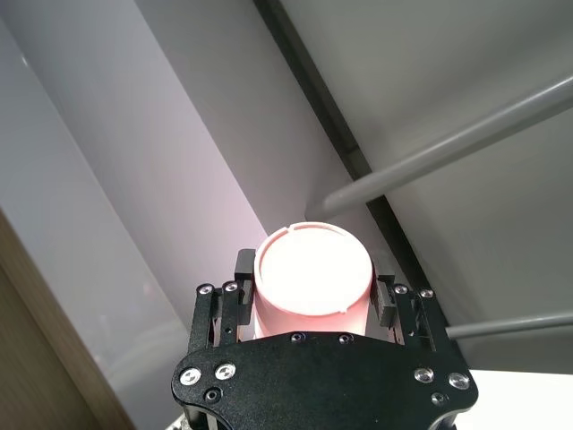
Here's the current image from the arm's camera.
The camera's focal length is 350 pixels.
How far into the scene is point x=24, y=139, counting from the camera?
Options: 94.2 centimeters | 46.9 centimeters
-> 94.2 centimeters
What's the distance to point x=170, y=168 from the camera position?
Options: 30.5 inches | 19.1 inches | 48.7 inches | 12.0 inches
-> 30.5 inches
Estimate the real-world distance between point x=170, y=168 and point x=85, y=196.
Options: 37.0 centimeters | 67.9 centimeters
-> 37.0 centimeters
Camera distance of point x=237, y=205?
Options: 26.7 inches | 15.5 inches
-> 26.7 inches
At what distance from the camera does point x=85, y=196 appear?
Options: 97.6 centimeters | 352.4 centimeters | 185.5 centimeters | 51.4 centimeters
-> 97.6 centimeters
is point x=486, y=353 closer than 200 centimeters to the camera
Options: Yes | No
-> Yes
